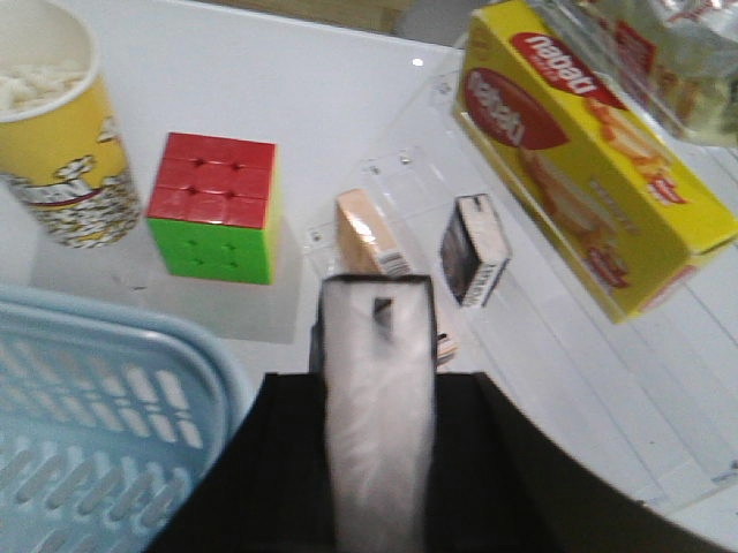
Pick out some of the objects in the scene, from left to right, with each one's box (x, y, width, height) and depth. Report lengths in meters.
yellow paper cup: [0, 0, 141, 248]; 0.392 m
light blue plastic basket: [0, 285, 253, 268]; 0.378 m
rubik's cube: [146, 132, 134, 151]; 0.428 m
clear plastic tray: [346, 51, 392, 496]; 0.489 m
small black white box: [440, 194, 71, 112]; 0.371 m
yellow nabati box: [454, 0, 284, 321]; 0.307 m
shiny plastic snack package: [556, 0, 182, 147]; 0.282 m

